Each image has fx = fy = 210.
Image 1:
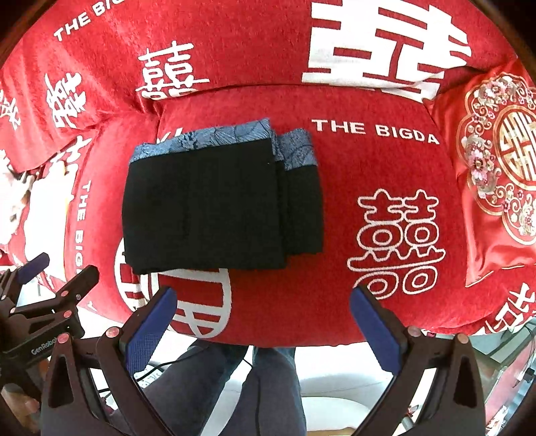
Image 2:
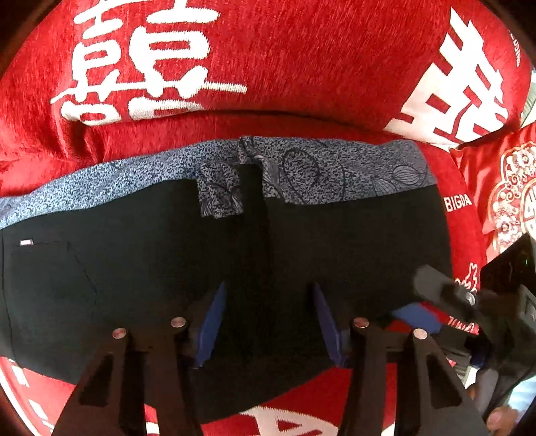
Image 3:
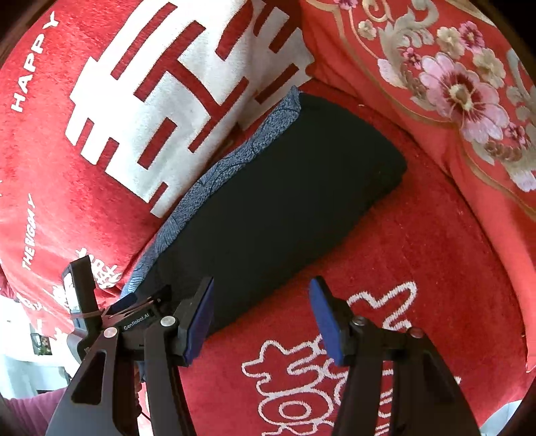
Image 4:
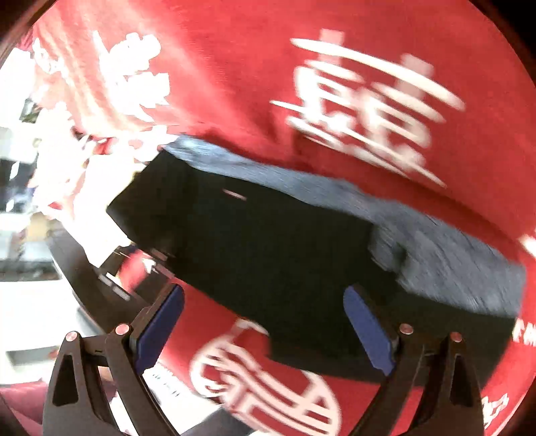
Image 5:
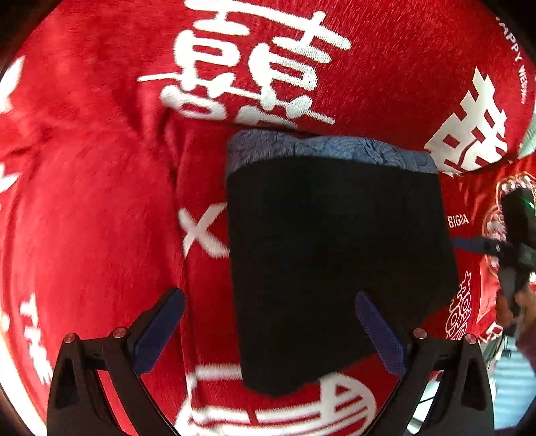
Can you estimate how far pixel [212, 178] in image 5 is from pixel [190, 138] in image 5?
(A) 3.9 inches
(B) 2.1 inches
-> B
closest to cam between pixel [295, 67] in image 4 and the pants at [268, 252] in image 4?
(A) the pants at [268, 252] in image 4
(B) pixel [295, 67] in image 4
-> B
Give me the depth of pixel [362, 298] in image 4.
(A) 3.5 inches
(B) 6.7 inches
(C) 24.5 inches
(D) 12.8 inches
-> A
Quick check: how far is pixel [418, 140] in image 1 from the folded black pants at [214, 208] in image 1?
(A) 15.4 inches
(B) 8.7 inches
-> A
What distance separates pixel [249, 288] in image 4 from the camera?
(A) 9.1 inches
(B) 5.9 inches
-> A
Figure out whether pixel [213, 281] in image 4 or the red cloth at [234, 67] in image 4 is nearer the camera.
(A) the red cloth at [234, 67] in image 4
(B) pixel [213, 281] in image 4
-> A
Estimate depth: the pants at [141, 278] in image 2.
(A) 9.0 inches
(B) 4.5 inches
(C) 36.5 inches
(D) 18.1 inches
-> B
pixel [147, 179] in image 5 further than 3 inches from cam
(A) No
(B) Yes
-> B
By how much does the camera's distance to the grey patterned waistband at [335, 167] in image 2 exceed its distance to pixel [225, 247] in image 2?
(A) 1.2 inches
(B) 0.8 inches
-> B
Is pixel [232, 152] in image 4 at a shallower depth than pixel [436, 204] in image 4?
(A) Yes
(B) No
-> B
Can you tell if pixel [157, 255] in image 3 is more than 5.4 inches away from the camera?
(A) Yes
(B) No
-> A
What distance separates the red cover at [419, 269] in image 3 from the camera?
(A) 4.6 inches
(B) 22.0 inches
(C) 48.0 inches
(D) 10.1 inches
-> A
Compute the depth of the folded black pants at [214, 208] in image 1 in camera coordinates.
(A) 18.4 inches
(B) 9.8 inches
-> B
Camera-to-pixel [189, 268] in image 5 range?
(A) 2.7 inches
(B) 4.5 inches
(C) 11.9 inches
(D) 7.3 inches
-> D
